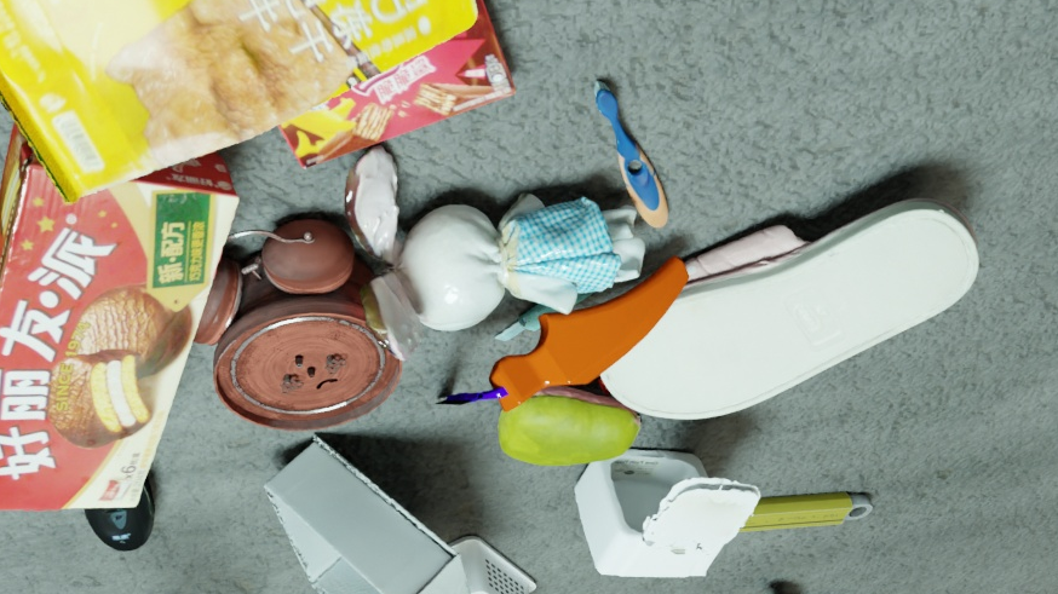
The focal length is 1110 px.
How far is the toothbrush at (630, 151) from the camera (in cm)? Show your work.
Edges: (596, 81), (662, 227)
Real size parallel to the image plane ≈ 10.2 cm
Apparent size = √((662 − 596)² + (227 − 81)²) = 160 px
Depth = focal length × real size / apparent size = 1110 × 10.2 / 160 = 70.8 cm
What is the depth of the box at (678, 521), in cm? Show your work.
Edges: (574, 498), (761, 498)
Real size parallel to the image plane ≈ 15.0 cm
Apparent size = 761 − 574 = 187 px
Depth = focal length × real size / apparent size = 1110 × 15.0 / 187 = 89.0 cm
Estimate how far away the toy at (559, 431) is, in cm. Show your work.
Edges: (497, 426), (640, 426)
Real size parallel to the image plane ≈ 11.0 cm
Apparent size = 640 − 497 = 143 px
Depth = focal length × real size / apparent size = 1110 × 11.0 / 143 = 85.4 cm
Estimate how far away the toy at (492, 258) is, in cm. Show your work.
Edges: (356, 239), (643, 241)
Real size parallel to the image plane ≈ 18.2 cm
Apparent size = √((643 − 356)² + (241 − 239)²) = 287 px
Depth = focal length × real size / apparent size = 1110 × 18.2 / 287 = 70.4 cm
